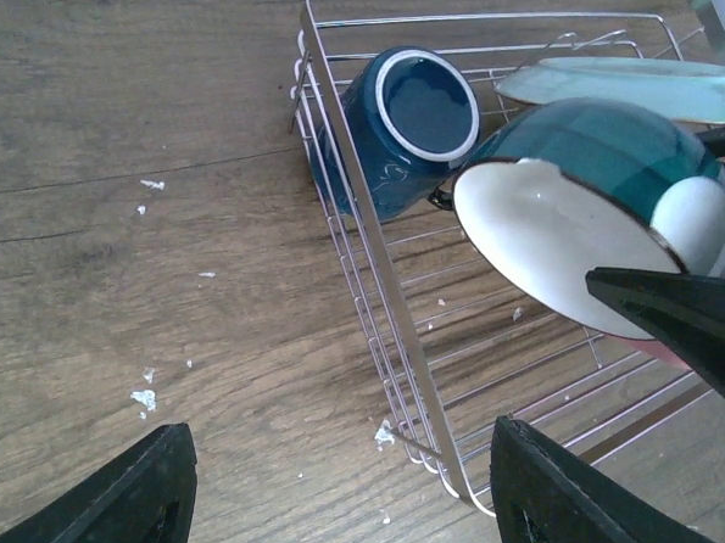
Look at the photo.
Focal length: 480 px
Q: Would the NumPy slice img[:, :img.shape[1] // 2] include the part of the bowl located at (555, 224)? Return JSON.
A: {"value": "no"}
Q: After a vertical flip (top swapped with bottom), which half of the image would the part of the mint-green plate located at (628, 84) be in, left or right? Return JSON.
A: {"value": "right"}
